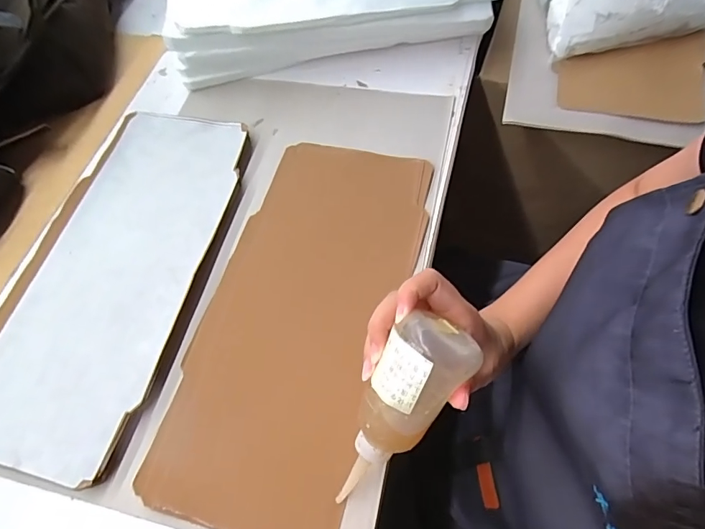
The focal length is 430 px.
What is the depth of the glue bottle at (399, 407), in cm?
32.2
